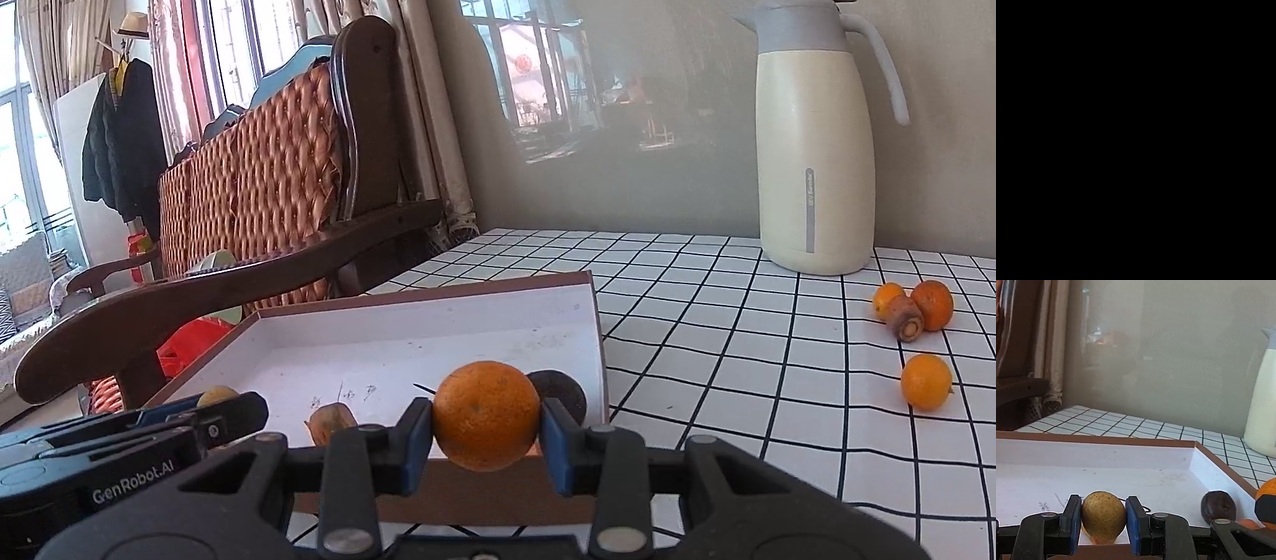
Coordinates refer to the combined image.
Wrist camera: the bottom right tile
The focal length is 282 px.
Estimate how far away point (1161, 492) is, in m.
0.34
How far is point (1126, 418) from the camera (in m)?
0.67
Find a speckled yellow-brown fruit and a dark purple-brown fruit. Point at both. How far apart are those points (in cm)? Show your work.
Speckled yellow-brown fruit: at (1103, 515), depth ≈ 13.2 cm
Dark purple-brown fruit: at (1218, 507), depth ≈ 26.6 cm
Difference in the image plane ≈ 12.3 cm
Depth difference = 26.6 - 13.2 = 13.4 cm
Straight-line distance = √(difference in the image plane² + depth difference²) = √(12.3² + 13.4²) = 18.2 cm
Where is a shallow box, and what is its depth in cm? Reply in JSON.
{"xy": [1044, 438], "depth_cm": 36.4}
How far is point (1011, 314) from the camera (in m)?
0.59
